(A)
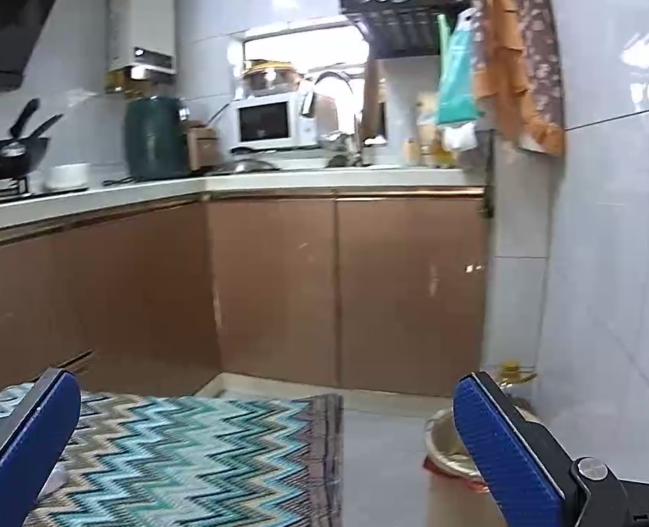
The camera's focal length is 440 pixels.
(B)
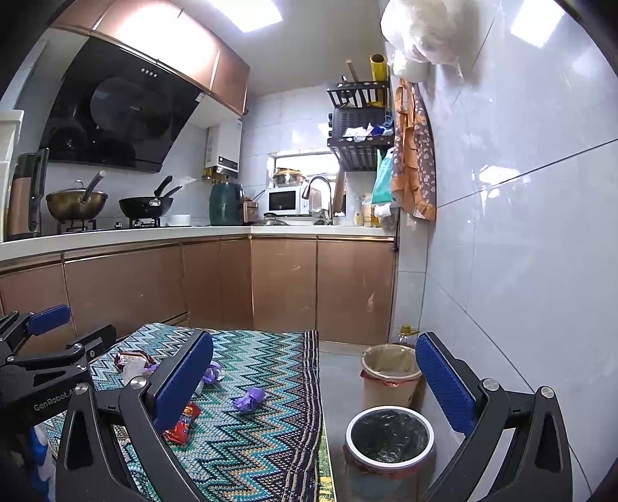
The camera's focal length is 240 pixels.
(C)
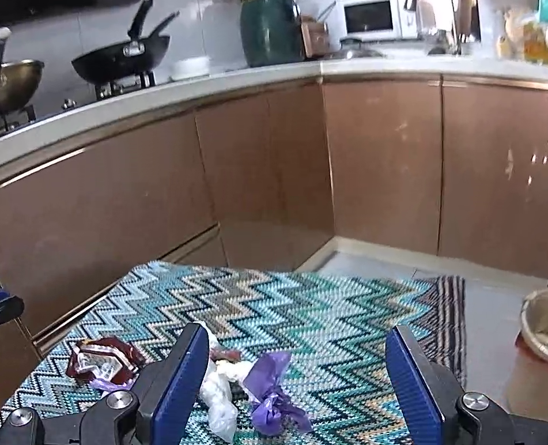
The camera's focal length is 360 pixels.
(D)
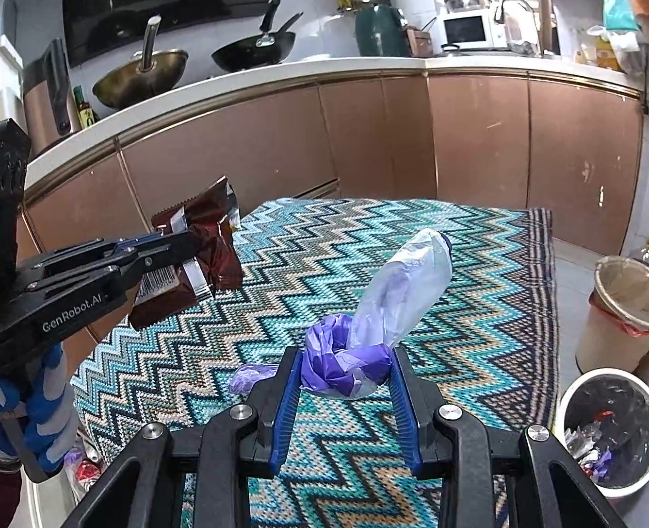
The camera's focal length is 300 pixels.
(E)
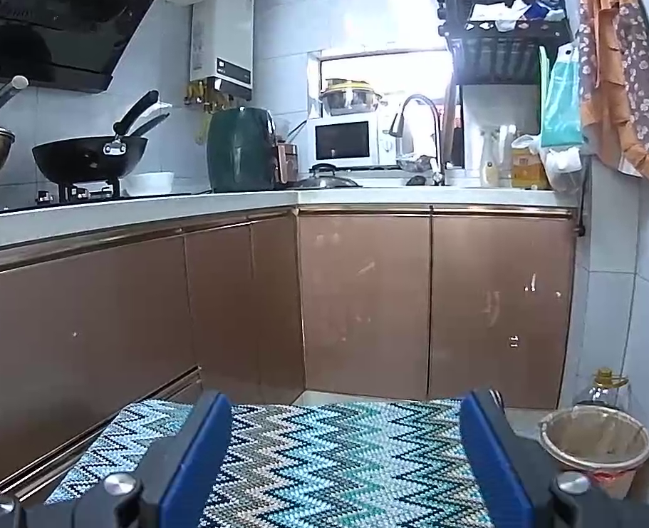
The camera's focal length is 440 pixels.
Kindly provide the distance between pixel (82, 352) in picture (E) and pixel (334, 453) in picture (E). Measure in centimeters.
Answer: 44.7
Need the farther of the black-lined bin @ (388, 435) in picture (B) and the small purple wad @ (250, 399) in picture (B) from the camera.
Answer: black-lined bin
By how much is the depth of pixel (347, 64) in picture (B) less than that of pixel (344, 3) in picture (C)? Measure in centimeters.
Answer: 54.6
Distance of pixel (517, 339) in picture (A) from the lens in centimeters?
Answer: 107.3
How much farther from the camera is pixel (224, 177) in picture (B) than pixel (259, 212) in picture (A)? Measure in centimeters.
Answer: 48.0
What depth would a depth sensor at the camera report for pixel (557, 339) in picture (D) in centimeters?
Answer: 22.5
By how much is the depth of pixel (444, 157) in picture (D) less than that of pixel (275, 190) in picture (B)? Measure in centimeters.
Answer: 78.8
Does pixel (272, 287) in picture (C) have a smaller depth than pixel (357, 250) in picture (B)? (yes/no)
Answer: yes
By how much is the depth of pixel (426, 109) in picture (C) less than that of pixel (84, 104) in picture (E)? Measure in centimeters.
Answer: 17.0
